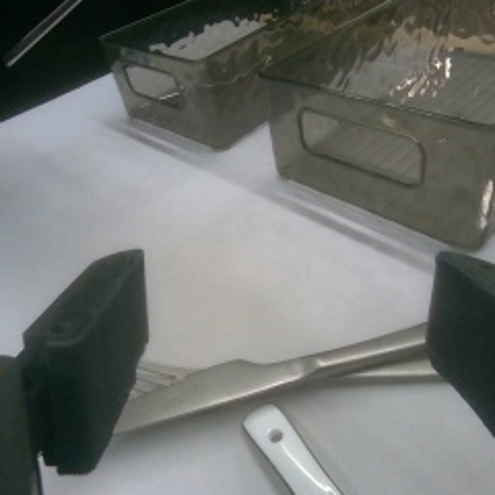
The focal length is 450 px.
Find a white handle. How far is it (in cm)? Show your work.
Location: (273, 434)
Endpoints: (275, 467), (304, 447)
Apparent span = sqrt((304 - 275)^2 + (467 - 447)^2) = 35 px
Actual span: about 1.3 cm
Depth = focal length * actual span / apparent span = 450 * 1.3 / 35 = 16.7 cm
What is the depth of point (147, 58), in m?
0.365
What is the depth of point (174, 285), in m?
0.267
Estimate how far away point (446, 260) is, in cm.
9.2
